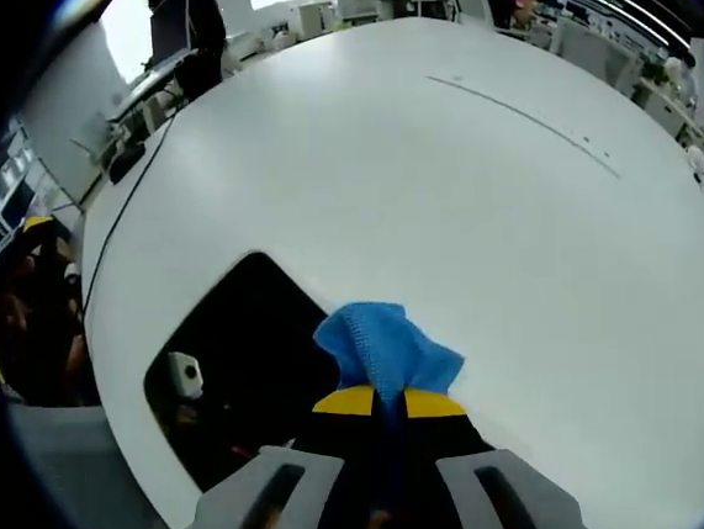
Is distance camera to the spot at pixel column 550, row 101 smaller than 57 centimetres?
Yep.
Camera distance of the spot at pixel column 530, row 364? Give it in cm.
11.9 centimetres.
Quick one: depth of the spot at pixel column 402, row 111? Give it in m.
0.249 metres.
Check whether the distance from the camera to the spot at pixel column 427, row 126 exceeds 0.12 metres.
Yep.
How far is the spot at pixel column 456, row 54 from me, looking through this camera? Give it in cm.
35.4 centimetres.
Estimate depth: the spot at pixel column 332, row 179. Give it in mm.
208 millimetres.
